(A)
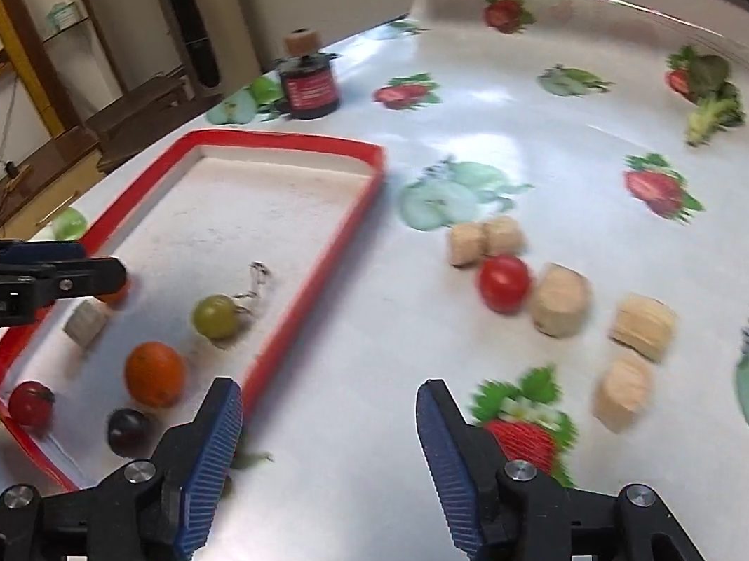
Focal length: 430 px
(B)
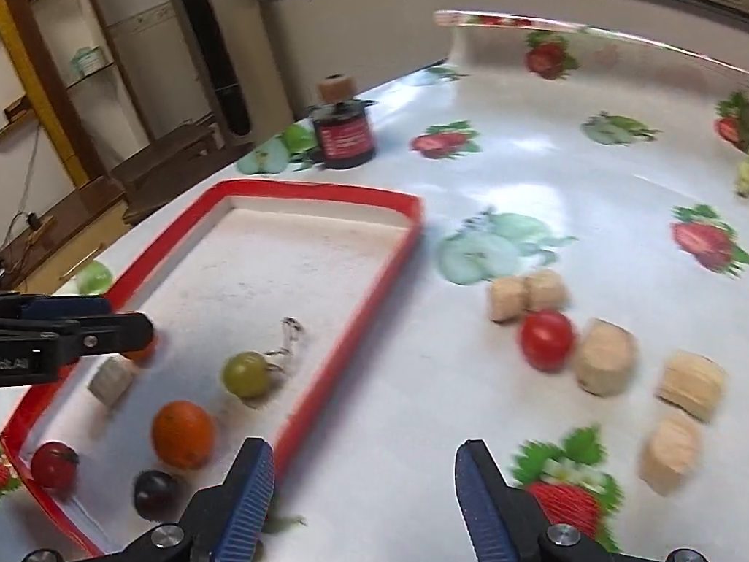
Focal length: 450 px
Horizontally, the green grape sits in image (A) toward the left.
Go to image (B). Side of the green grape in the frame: left.
